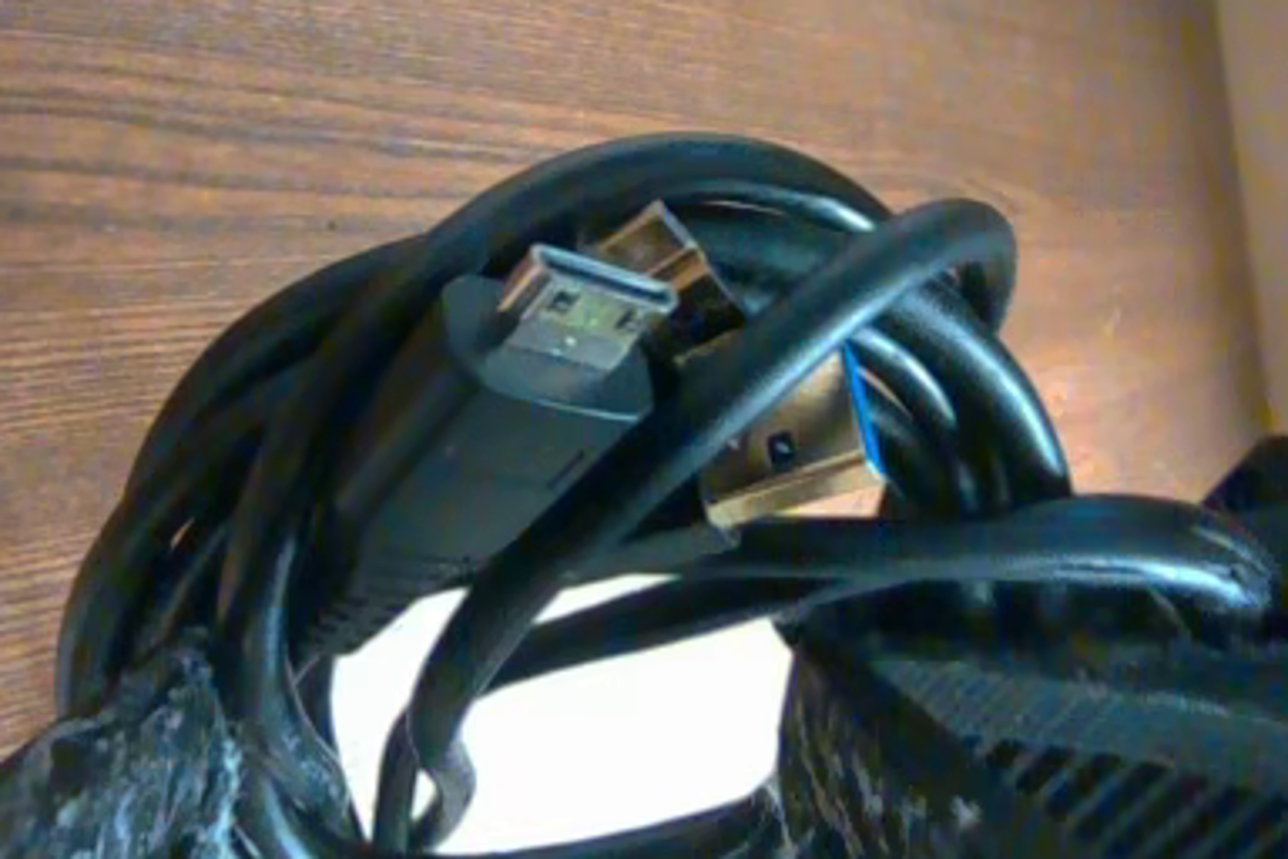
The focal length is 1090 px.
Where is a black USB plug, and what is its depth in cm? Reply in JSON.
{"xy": [511, 394], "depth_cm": 7.5}
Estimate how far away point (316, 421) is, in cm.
8.6
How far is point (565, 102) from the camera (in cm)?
31.5
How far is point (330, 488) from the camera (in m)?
0.09
